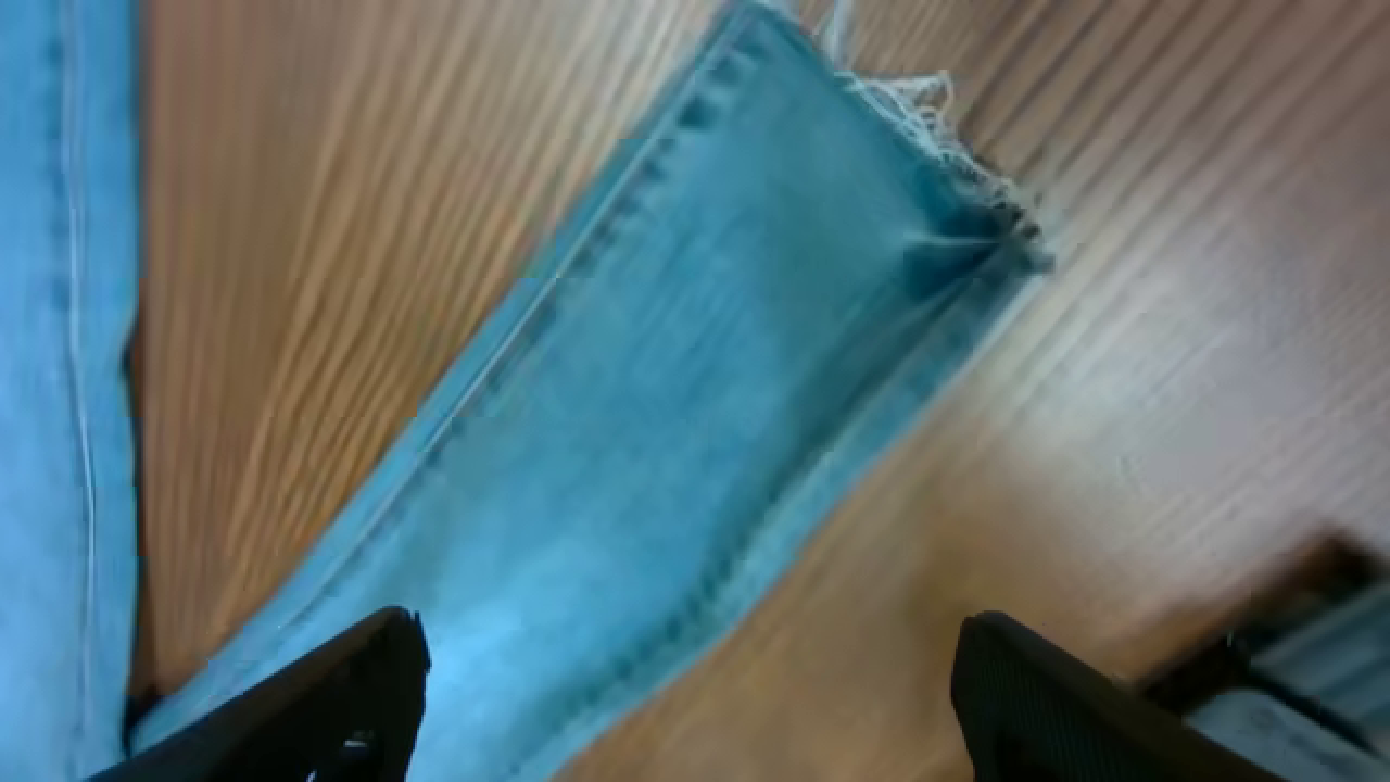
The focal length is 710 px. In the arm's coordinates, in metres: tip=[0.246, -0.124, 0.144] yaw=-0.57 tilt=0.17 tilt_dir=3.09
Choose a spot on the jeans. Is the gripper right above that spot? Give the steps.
Jeans: at (785, 268)
Going straight down, the gripper lands at: (763, 265)
Error right in the picture ≈ 0.007 m
Error up in the picture ≈ 0.000 m
Picture right, in the arm's axes = (cos(yaw), sin(yaw)) = (cos(-0.57), sin(-0.57)) = (0.842, -0.540)
Picture up, in the arm's axes = (-sin(yaw), cos(yaw)) = (0.540, 0.842)
Move = error right × picture right + error up × picture up = 0.007 × (0.842, -0.540) + 0.000 × (0.540, 0.842) = (0.006, -0.004) m
Target = tip + move = (0.246, -0.124) + (0.006, -0.004) = (0.252, -0.128) m
Distance to move = √(0.006² + (-0.004)²) = 0.007 m
Lined up (within 0.02 m)? 0.007 < 0.02, so yes
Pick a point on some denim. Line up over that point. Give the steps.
Denim: at (70, 203)
Going straight down, the gripper lands at: (763, 265)
Error right in the picture ≈ -0.259 m
Error up in the picture ≈ 0.008 m
Picture right, in the arm's axes = (cos(yaw), sin(yaw)) = (cos(-0.57), sin(-0.57)) = (0.842, -0.540)
Picture up, in the arm's axes = (-sin(yaw), cos(yaw)) = (0.540, 0.842)
Move = error right × picture right + error up × picture up = -0.259 × (0.842, -0.540) + 0.008 × (0.540, 0.842) = (-0.214, 0.147) m
Target = tip + move = (0.246, -0.124) + (-0.214, 0.147) = (0.032, 0.023) m
Distance to move = √((-0.214)² + 0.147²) = 0.260 m
Lined up before moving (within 0.02 m)? 0.260 ≥ 0.02, so no
